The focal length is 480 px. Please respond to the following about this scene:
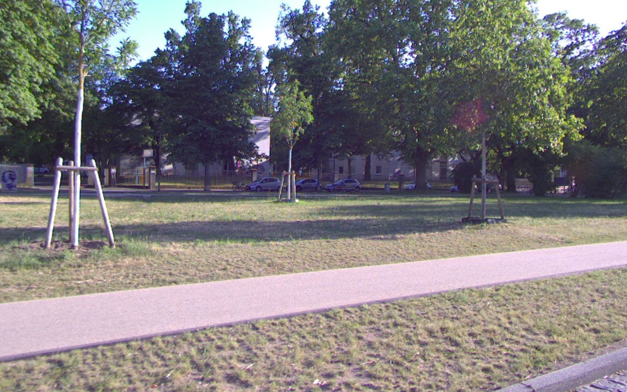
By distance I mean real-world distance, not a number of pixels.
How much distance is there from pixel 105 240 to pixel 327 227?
18.0 feet

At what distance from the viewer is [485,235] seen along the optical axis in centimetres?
1114

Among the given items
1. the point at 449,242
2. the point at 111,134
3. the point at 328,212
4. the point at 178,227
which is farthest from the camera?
the point at 111,134

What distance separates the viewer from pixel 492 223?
41.8 ft

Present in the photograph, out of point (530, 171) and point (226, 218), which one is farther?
point (530, 171)

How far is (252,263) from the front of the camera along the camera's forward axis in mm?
7160

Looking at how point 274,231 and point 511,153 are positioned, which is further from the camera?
point 511,153

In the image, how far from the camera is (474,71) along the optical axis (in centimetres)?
1308

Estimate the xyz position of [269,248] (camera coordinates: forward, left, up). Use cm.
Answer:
(822, 76, -85)

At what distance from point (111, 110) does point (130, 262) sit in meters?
50.0

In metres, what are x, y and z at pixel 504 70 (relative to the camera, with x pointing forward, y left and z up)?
(13.63, -5.09, 3.27)

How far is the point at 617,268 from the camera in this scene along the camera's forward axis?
845 cm

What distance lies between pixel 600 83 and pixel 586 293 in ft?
50.0

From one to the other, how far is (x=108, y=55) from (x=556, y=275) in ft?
25.1

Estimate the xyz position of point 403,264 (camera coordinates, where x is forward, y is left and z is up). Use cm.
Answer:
(759, -134, -100)

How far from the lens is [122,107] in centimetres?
5210

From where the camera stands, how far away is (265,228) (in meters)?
11.4

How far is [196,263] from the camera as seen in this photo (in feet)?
22.5

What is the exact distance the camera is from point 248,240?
882cm

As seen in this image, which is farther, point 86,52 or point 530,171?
point 530,171

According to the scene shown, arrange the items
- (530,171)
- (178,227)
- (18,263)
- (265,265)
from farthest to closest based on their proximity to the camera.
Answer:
(530,171) → (178,227) → (265,265) → (18,263)

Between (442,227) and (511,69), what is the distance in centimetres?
438

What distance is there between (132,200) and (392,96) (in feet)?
69.4
